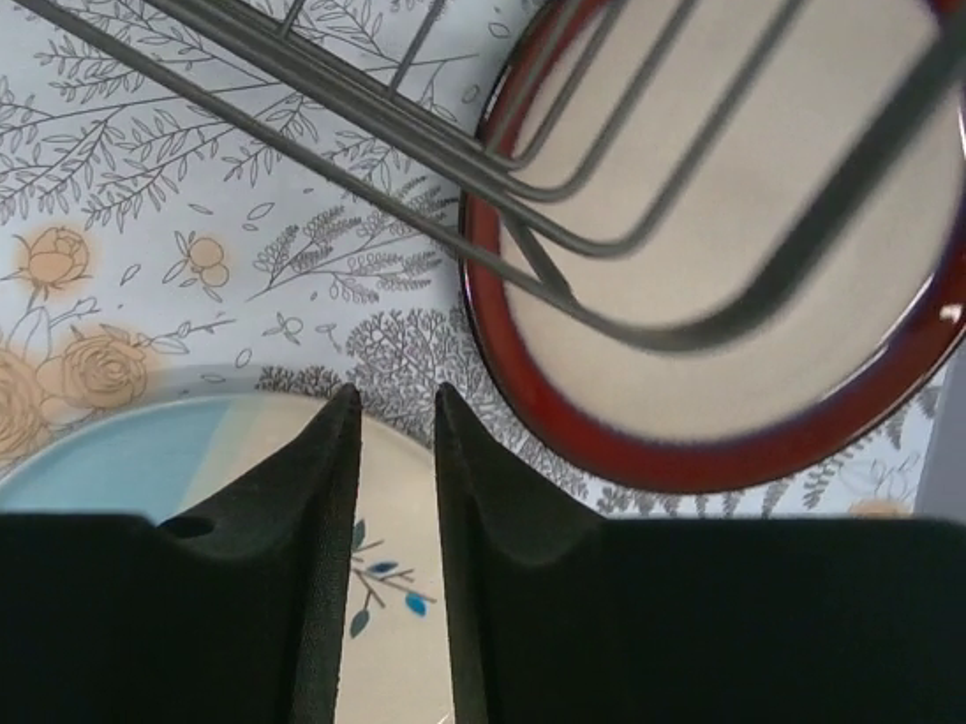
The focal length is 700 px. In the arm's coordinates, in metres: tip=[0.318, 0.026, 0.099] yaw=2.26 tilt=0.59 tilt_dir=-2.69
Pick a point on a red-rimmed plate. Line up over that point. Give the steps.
Red-rimmed plate: at (732, 416)
Spot straight below the gripper: (358, 291)
Error right in the picture ≈ 0.140 m
Error up in the picture ≈ -0.053 m
Picture right, in the arm's axes = (cos(yaw), sin(yaw)) = (cos(2.26), sin(2.26)) = (-0.636, 0.772)
Picture up, in the arm's axes = (-sin(yaw), cos(yaw)) = (-0.772, -0.636)
Move = error right * picture right + error up * picture up = 0.140 * (-0.636, 0.772) + (-0.053) * (-0.772, -0.636) = (-0.048, 0.142) m
Target = tip + move = (0.318, 0.026) + (-0.048, 0.142) = (0.270, 0.168) m
Distance to move = sqrt((-0.048)^2 + 0.142^2) = 0.150 m
Lined up already (within 0.02 m)? 0.150 >= 0.02, so no
